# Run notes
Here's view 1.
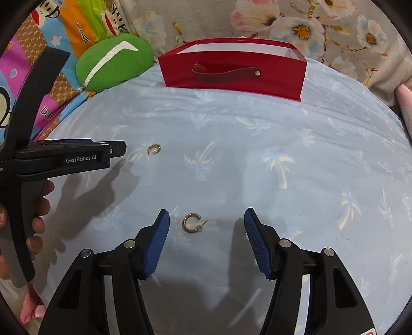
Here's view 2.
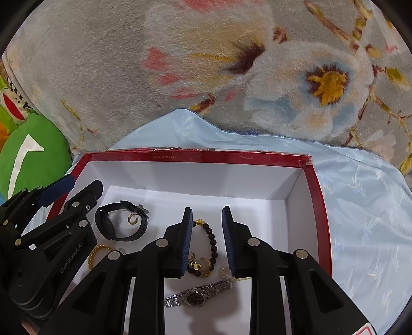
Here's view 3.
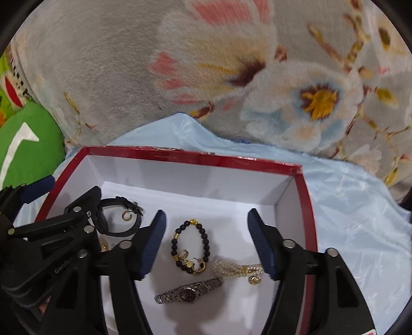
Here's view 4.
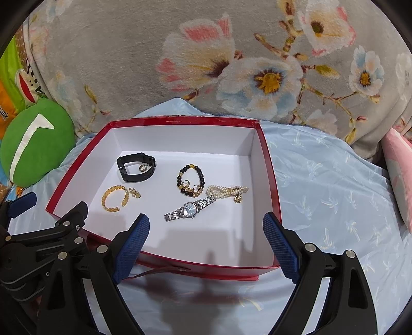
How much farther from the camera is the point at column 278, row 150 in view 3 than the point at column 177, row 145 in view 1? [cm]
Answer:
5.8 cm.
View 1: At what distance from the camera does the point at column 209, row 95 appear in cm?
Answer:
27.5 cm.
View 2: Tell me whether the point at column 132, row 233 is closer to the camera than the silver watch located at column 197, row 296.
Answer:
Nope.
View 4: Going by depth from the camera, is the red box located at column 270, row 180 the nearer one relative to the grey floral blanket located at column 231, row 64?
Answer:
Yep.
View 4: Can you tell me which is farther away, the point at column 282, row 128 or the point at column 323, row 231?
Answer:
The point at column 282, row 128.
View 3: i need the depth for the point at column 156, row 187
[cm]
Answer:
24.6 cm.
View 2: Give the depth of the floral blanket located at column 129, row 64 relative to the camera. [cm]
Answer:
16.9 cm.
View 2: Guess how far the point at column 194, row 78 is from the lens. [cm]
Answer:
18.8 cm.
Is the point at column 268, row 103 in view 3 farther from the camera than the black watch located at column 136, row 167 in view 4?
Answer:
Nope.
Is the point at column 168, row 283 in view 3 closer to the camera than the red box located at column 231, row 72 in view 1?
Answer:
Yep.
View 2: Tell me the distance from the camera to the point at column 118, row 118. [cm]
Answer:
26.6 cm.
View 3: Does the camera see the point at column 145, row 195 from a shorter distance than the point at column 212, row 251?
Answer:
Nope.
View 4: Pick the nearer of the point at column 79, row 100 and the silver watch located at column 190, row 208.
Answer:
The silver watch located at column 190, row 208.
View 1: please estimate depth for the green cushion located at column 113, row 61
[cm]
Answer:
45.4 cm.
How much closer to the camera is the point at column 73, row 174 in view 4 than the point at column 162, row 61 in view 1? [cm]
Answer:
7.6 cm.
